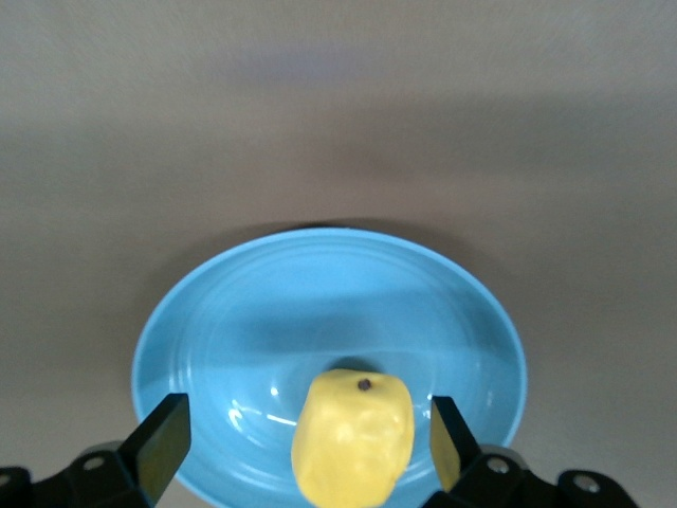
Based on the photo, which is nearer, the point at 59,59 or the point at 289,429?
the point at 59,59

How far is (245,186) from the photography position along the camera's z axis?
184mm

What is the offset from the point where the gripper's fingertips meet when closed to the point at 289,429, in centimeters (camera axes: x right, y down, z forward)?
(-1.9, 4.0, 7.1)

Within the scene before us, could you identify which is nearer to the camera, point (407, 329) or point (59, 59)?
point (59, 59)

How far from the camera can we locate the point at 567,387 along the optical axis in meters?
0.232

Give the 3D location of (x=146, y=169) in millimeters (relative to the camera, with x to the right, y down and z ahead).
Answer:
(-86, -38, 181)

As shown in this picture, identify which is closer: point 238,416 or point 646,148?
point 646,148

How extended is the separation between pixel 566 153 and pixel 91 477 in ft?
0.674

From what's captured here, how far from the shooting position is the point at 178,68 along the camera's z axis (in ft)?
0.540

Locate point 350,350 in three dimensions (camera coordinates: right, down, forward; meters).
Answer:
(0.005, 0.050, 0.215)

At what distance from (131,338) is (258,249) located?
93 mm

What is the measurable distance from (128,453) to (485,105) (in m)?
0.178

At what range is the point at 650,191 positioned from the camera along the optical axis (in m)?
0.187

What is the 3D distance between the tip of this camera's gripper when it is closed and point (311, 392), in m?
0.040

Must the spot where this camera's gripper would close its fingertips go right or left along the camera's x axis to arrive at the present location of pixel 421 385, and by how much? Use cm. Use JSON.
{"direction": "right", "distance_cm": 5.5}

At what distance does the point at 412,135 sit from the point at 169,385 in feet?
0.572

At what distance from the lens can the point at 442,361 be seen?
0.711ft

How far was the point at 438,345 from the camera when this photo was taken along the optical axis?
0.213 metres

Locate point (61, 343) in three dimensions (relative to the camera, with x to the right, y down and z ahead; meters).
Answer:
(-0.150, 0.047, 0.217)

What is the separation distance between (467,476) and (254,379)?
0.144 meters

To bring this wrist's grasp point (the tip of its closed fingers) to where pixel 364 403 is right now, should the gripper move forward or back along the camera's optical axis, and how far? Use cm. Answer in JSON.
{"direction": "forward", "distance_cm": 2.6}

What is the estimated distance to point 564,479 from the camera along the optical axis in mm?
98

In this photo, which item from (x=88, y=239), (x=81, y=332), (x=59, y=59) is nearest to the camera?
(x=59, y=59)

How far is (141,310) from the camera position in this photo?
0.209 m

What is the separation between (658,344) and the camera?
0.723ft

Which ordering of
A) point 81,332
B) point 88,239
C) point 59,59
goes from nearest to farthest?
point 59,59
point 88,239
point 81,332
